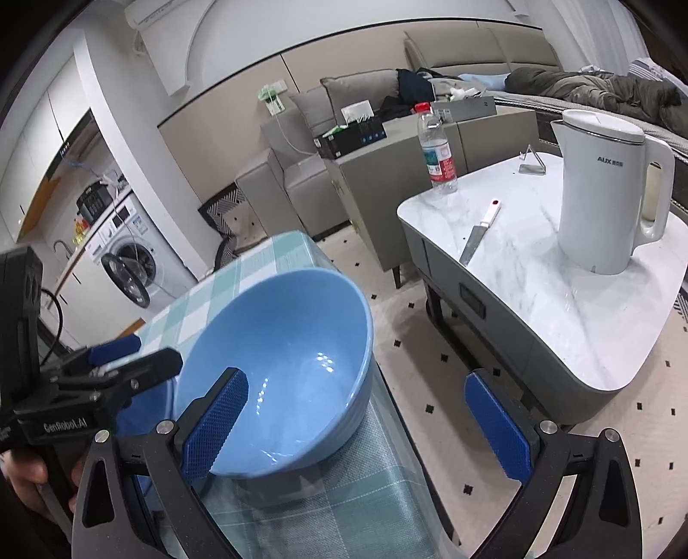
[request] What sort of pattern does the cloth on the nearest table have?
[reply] The cloth has a checked pattern.
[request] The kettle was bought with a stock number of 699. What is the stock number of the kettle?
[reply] The kettle's stock number is 699.
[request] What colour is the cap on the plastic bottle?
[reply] Red
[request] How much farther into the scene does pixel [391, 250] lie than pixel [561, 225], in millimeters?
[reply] about 458 millimeters
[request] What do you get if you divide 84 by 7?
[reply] Dividing 84 by 7 gives 12.
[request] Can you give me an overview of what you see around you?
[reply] I'm in a living space with a sofa, a bed with rumpled bedding, and a washing machine off to the left. In front of me are a cloth-covered table and a second table holding a kettle, a bottle and a knife. The floor is pale with small dark spots.
